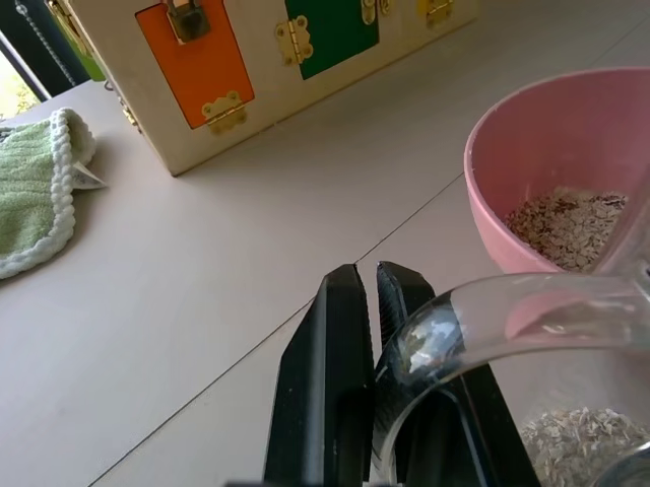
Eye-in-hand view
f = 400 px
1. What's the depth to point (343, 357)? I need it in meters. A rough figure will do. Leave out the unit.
0.06
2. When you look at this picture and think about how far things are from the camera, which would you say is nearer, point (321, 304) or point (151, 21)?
point (321, 304)
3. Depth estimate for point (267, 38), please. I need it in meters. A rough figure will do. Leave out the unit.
0.26
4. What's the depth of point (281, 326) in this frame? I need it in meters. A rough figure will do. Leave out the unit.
0.19
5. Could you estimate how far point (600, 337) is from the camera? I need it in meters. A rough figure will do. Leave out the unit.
0.06
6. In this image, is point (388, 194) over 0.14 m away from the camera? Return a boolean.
true
